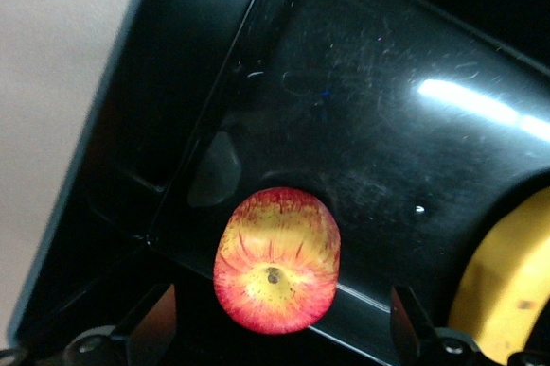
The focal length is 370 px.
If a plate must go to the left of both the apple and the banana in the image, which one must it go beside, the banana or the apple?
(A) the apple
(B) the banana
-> A
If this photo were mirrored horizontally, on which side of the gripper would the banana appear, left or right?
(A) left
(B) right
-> A
